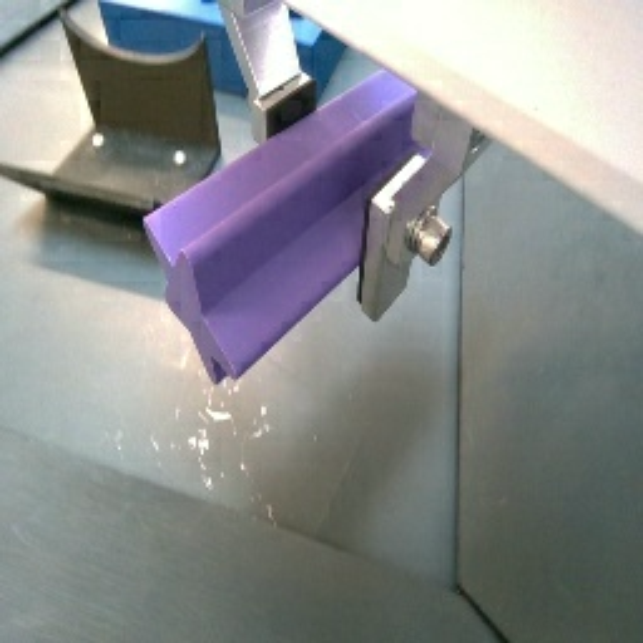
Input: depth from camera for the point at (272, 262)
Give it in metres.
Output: The camera is 0.119 m from the point at (272, 262).
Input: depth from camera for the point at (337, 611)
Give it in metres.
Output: The camera is 0.143 m from the point at (337, 611).
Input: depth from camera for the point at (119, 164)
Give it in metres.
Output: The camera is 0.321 m from the point at (119, 164).
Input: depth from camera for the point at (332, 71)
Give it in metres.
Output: The camera is 0.415 m from the point at (332, 71).
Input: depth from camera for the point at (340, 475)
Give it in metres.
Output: The camera is 0.203 m from the point at (340, 475).
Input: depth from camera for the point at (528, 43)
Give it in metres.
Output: The camera is 0.060 m from the point at (528, 43).
